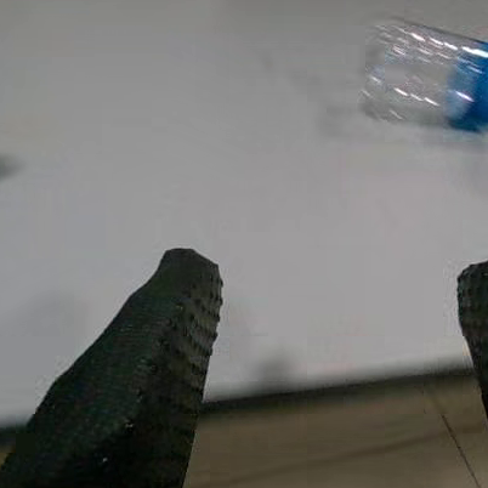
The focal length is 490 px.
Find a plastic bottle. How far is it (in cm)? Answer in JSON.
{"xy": [430, 75], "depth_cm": 29.8}
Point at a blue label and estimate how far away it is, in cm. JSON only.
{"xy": [481, 78], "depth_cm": 29.0}
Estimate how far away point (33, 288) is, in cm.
18.4
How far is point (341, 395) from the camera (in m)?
0.172
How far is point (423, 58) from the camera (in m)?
0.296
